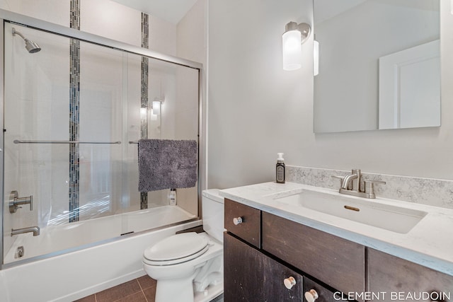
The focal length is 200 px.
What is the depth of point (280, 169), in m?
1.182
